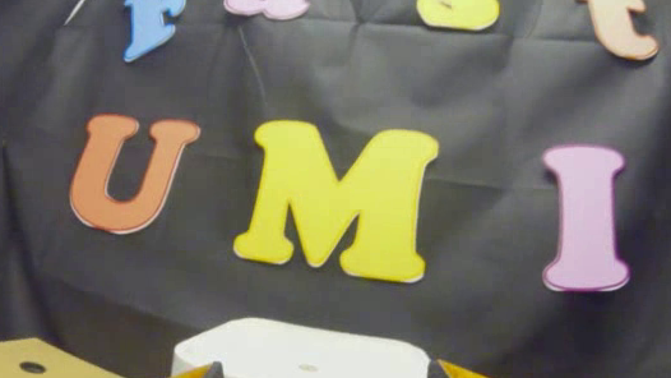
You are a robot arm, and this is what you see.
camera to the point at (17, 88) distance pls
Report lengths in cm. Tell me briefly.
The distance between the lens and the point at (17, 88) is 84.8cm.
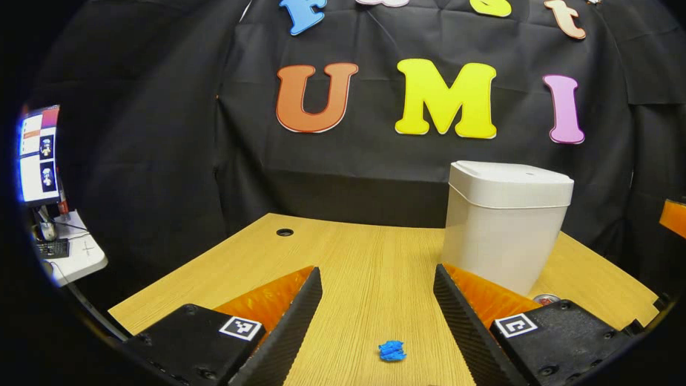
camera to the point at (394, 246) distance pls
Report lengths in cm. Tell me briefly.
The distance between the lens and the point at (394, 246) is 58.1cm.
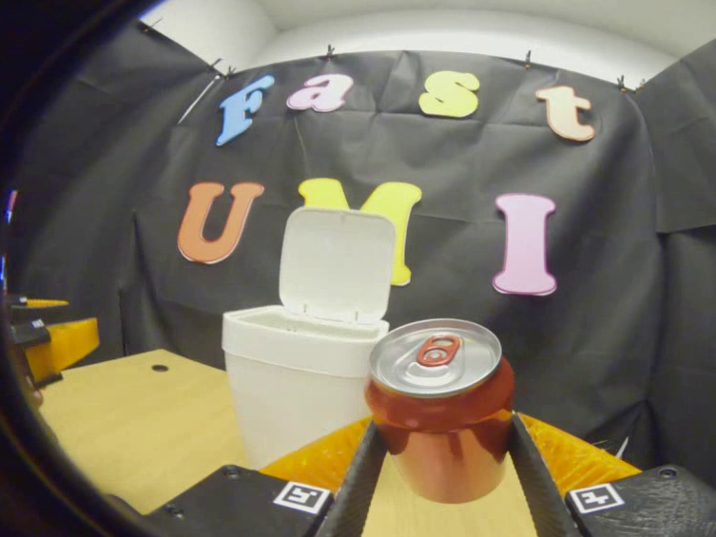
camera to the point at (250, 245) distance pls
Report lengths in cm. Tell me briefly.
The distance between the lens and the point at (250, 245) is 88.0cm.
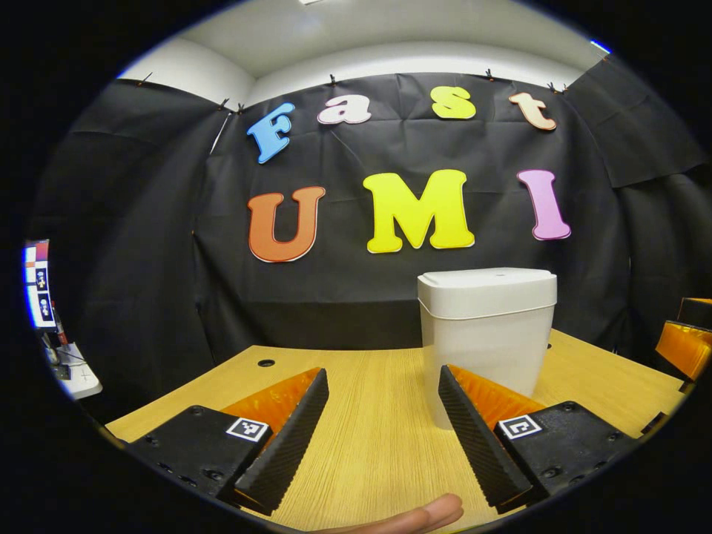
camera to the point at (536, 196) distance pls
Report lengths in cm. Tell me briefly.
The distance between the lens and the point at (536, 196) is 57.5cm.
